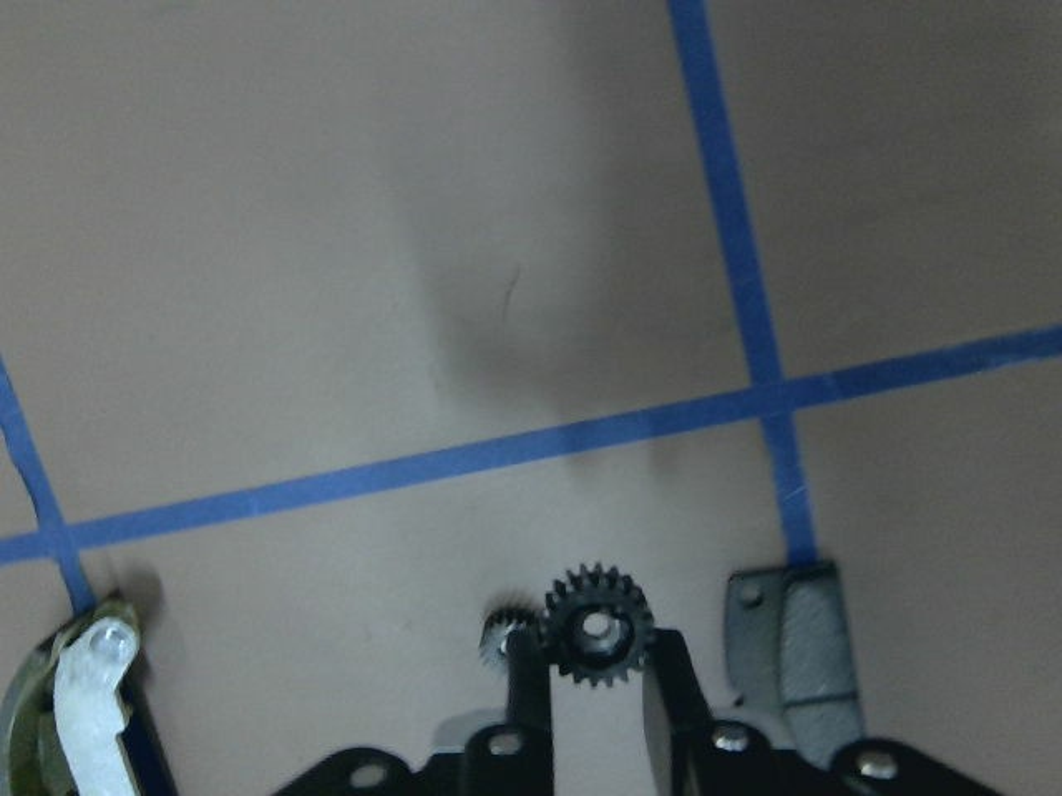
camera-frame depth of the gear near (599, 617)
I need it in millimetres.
163 millimetres
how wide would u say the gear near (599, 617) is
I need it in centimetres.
2.2 centimetres
